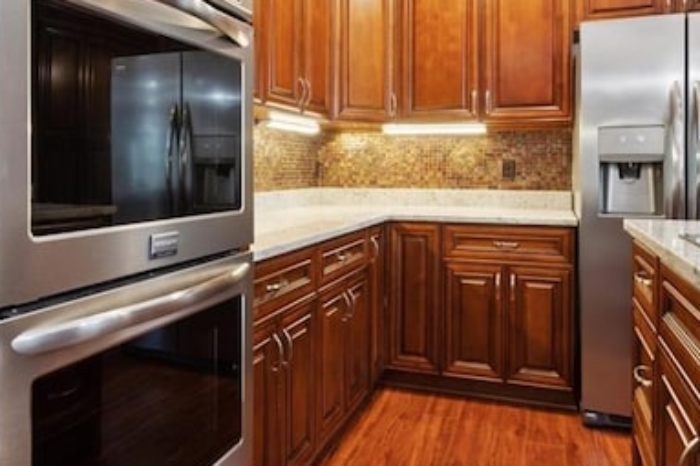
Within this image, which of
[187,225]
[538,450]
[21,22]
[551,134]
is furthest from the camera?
[551,134]

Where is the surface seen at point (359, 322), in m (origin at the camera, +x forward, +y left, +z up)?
(2.56, -0.04, -0.39)

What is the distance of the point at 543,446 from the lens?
241 centimetres

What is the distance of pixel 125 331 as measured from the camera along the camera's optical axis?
968mm

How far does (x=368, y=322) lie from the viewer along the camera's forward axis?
8.83ft

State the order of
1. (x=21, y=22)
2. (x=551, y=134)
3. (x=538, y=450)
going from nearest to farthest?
(x=21, y=22), (x=538, y=450), (x=551, y=134)

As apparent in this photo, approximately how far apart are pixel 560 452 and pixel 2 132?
2.33m

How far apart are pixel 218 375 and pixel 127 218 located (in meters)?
0.49

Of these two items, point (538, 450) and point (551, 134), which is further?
point (551, 134)

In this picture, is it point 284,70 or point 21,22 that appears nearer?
point 21,22

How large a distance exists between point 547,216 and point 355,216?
93 cm

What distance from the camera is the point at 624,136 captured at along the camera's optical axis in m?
2.43

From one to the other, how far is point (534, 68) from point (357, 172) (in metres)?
1.22

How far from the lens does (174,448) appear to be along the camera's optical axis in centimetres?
118

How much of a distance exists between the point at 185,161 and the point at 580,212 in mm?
2004

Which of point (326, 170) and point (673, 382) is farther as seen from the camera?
point (326, 170)

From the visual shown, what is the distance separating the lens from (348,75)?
2.97 m

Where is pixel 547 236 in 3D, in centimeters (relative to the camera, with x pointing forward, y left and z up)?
(267, -94, -1)

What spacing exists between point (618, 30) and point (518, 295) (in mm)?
1299

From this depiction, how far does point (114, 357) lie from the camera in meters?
0.97

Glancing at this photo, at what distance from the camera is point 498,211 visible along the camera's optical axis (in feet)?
10.1

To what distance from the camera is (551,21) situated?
9.38 feet

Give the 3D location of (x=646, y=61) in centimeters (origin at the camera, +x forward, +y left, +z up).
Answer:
(238, -130, 76)
